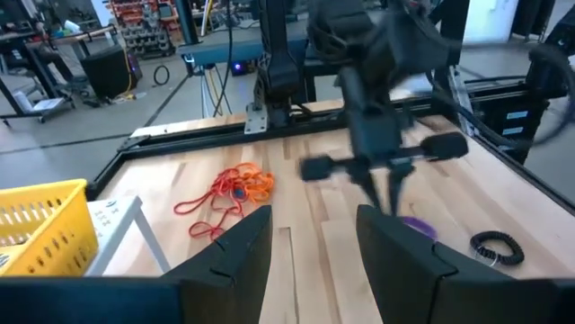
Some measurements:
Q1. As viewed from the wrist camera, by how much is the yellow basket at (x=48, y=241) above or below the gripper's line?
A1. Down: 49 millimetres.

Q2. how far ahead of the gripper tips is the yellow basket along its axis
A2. 52 millimetres.

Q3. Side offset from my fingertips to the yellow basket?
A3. Left: 158 millimetres.

